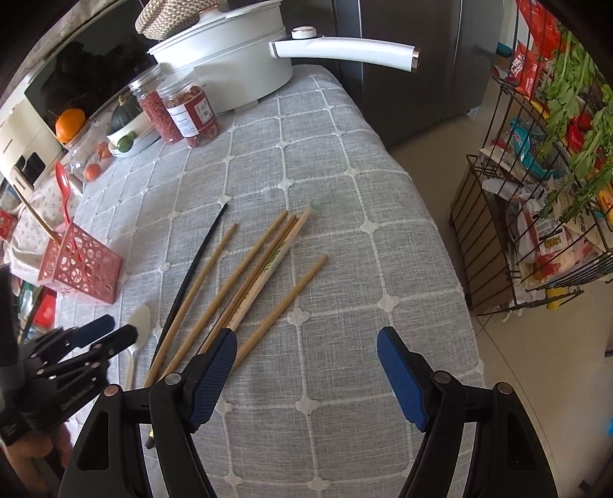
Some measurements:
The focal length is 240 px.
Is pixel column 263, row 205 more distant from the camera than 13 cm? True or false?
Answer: true
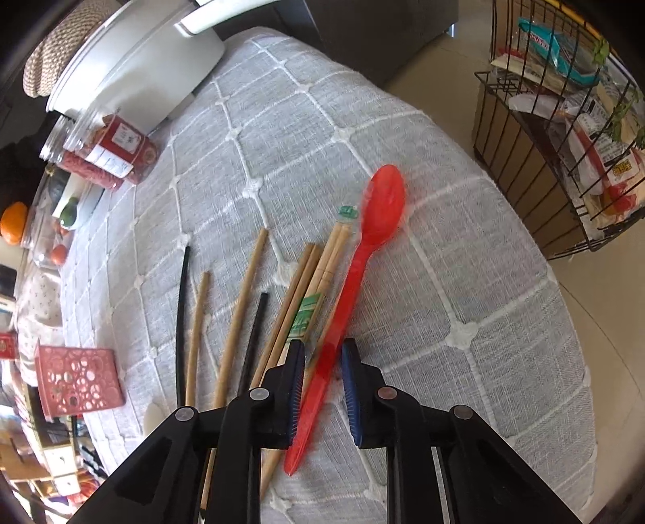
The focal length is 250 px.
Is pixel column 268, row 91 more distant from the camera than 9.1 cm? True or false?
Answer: true
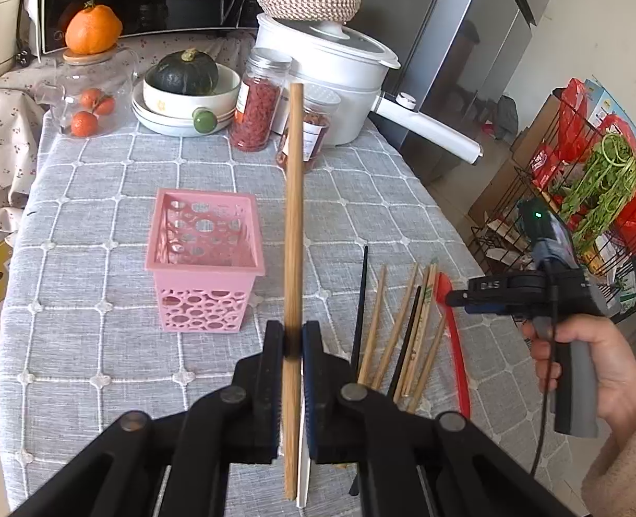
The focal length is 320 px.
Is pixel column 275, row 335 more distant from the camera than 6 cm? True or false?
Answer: true
